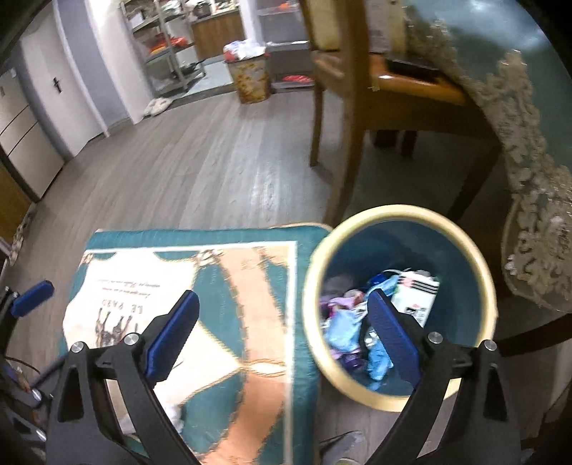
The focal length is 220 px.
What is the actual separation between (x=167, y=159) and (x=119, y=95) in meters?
1.129

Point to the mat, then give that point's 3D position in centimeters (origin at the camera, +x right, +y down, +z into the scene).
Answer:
(222, 314), at (-7.9, 10.4, 26.3)

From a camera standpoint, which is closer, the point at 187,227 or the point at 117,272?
the point at 117,272

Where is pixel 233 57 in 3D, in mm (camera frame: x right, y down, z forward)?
(-272, -966, 890)

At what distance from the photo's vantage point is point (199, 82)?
5.642ft

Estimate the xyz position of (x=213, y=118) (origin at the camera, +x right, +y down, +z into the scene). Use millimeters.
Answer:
(-401, -664, 1093)

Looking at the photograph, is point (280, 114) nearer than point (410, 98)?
No

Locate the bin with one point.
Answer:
(399, 307)

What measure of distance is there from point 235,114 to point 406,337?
1259 mm

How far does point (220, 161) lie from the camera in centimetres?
82.9

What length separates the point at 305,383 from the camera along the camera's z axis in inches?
8.02

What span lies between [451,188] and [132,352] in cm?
88.9

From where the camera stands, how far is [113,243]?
0.351 metres

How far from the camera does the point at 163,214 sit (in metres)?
0.712

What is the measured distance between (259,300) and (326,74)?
378 millimetres

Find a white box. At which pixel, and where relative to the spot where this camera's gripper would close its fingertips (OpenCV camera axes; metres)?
(417, 298), offset (0.222, 0.072, 0.179)

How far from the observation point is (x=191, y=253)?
0.318m

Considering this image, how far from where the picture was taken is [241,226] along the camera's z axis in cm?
63.5

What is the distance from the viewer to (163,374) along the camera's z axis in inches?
2.53

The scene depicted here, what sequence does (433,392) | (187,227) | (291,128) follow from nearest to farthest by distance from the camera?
(433,392), (187,227), (291,128)
